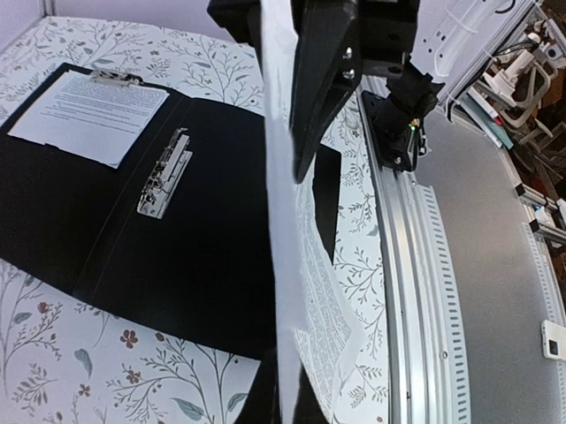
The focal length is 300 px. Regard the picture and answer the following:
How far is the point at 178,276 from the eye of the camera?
276mm

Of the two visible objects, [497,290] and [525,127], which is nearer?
[497,290]

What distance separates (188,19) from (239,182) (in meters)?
0.41

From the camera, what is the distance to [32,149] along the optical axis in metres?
0.28

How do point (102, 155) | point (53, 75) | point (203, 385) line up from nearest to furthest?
point (203, 385)
point (102, 155)
point (53, 75)

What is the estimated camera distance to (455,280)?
39.5cm

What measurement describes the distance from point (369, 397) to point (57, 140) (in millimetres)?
479

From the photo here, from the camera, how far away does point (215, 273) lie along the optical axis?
11.42 inches

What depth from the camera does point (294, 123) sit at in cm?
10.9

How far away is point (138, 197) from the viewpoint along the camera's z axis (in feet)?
0.99

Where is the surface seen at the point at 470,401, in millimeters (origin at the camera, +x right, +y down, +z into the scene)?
(258, 264, 295)

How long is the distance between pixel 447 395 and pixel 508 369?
16.4 cm

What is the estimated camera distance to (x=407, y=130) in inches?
19.80

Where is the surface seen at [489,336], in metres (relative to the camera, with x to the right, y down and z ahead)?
(0.325, 0.200, 0.362)

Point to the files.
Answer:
(281, 265)

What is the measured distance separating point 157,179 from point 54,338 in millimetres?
204

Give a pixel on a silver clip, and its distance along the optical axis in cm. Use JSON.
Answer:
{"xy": [164, 173], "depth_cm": 32.8}

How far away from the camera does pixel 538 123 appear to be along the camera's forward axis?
5.831 feet

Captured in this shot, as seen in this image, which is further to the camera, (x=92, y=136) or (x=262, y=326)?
(x=92, y=136)
